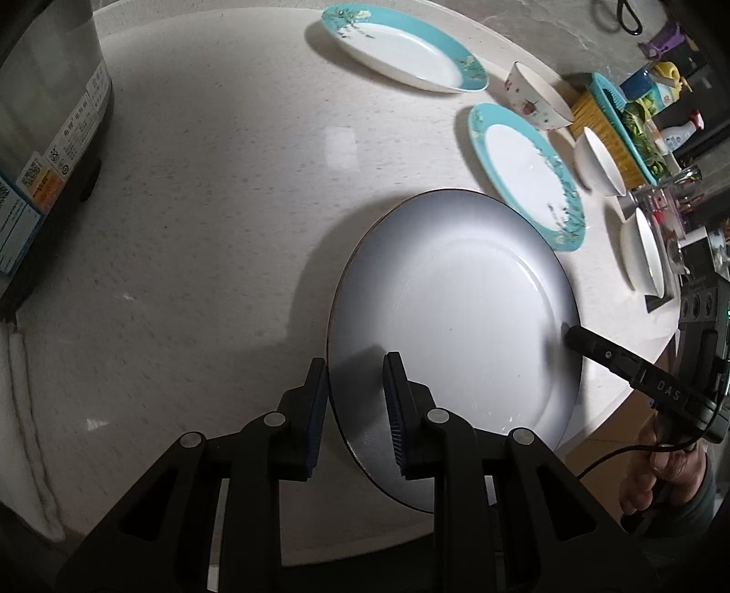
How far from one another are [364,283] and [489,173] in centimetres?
16.9

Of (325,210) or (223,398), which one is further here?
(325,210)

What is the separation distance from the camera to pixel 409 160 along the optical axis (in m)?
0.189

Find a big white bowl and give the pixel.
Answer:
(643, 251)

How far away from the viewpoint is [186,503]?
0.042 metres

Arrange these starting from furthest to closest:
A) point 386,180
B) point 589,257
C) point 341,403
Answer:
point 589,257 → point 386,180 → point 341,403

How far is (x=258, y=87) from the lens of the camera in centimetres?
16.6

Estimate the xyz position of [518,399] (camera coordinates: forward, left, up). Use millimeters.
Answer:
(157, -107, -65)

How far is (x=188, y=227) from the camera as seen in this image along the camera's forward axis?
13.5cm

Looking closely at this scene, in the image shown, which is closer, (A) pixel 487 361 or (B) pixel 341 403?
(B) pixel 341 403

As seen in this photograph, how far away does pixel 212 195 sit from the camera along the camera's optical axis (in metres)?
0.142

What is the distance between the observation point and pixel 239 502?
0.045m

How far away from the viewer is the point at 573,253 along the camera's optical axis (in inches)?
9.33

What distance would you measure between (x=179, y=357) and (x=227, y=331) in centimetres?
3.0

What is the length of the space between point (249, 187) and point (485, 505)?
180mm

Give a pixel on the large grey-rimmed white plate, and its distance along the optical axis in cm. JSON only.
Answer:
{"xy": [451, 319], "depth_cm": 15.0}

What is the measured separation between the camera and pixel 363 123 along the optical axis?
184 millimetres

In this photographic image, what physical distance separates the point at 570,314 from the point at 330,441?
193 mm

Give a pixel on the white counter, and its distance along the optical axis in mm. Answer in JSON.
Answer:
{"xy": [205, 182], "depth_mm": 142}

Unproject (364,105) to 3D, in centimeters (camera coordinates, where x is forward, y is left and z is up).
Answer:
(19.0, -0.5, 16.1)
